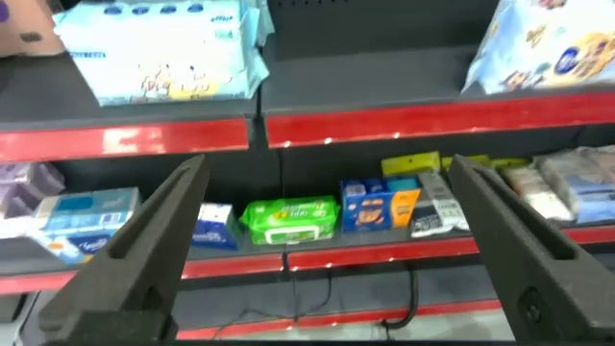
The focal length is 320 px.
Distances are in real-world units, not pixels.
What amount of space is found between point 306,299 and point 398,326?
0.318 metres

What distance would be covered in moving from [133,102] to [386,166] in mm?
609

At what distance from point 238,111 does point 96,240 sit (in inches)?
17.53

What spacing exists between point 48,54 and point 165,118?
0.266 meters

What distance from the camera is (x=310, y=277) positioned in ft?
3.359

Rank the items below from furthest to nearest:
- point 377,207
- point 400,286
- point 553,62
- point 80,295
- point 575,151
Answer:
point 400,286
point 575,151
point 377,207
point 553,62
point 80,295

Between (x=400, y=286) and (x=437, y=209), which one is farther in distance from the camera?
(x=400, y=286)

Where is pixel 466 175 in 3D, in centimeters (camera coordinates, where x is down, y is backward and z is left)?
(-0.2, -11.5, -5.9)

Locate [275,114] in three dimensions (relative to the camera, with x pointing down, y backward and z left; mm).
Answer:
(-81, -395, 40)

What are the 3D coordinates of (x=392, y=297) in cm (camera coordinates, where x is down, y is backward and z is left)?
(37.5, -99.6, -27.2)

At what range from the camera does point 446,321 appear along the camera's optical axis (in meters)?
1.089

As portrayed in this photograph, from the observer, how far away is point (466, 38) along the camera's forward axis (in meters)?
0.500

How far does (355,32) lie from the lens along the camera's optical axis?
52.0 cm

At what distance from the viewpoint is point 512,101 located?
41.3cm

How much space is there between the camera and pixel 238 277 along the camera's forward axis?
102.2cm

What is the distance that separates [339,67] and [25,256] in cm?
79.0

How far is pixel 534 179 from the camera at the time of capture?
78.5cm

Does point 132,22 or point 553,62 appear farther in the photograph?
point 553,62

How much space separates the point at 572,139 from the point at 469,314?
656 millimetres

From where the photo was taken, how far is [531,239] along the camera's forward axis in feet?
0.284

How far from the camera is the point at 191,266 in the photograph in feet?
2.221

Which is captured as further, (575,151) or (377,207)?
(575,151)

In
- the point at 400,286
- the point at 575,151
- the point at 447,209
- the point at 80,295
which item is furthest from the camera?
the point at 400,286
